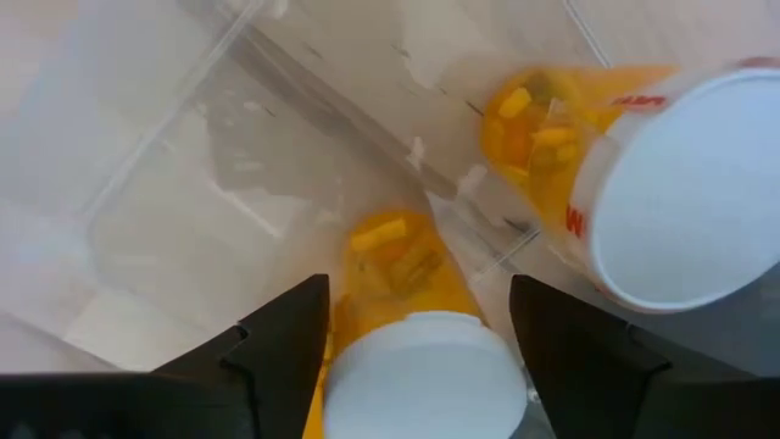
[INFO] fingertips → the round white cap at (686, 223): 6 cm.
